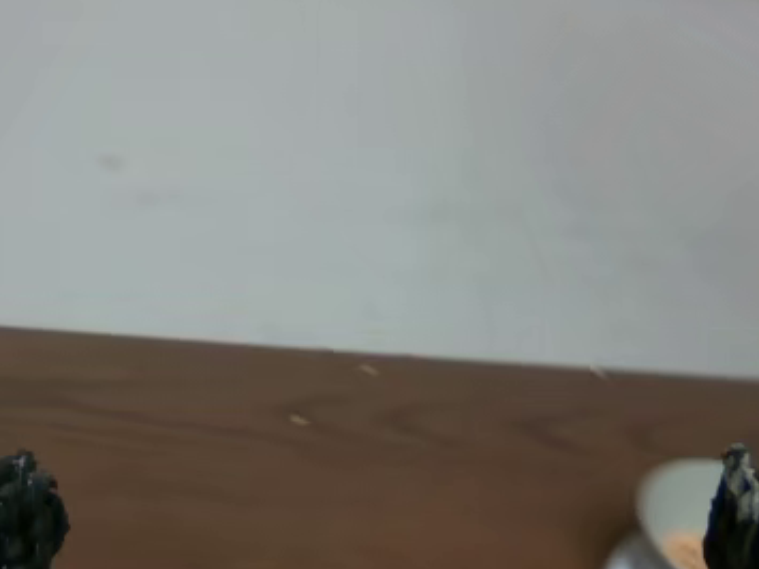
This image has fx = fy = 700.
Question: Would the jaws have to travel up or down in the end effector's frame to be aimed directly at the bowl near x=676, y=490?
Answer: down

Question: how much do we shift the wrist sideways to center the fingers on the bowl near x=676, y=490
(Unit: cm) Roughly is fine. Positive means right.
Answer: 17

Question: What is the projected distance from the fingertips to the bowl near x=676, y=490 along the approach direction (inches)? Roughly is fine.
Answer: 9

